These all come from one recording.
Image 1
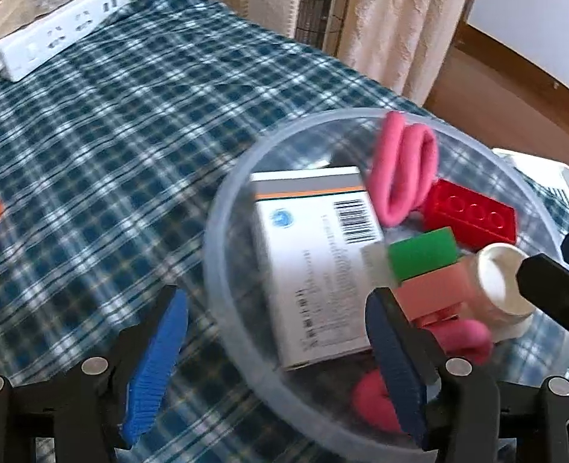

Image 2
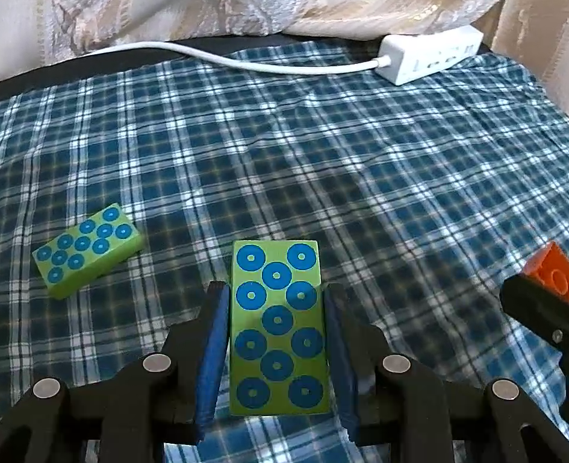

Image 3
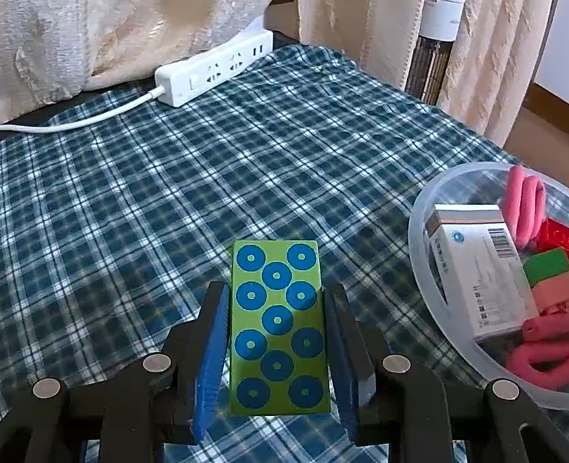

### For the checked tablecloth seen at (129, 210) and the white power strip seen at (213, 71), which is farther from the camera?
My answer is the white power strip.

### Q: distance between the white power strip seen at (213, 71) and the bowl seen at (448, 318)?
It's about 370 mm.

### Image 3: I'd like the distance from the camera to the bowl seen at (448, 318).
197 mm, roughly.

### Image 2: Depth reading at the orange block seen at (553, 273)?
It's 136 mm away.

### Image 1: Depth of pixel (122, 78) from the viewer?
About 295 mm.

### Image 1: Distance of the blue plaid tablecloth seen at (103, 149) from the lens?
The depth is 243 mm.

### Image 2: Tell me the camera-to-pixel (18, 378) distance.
Roughly 142 mm.

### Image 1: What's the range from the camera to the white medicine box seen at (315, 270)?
It's roughly 177 mm from the lens.

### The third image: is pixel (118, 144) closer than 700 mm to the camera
yes

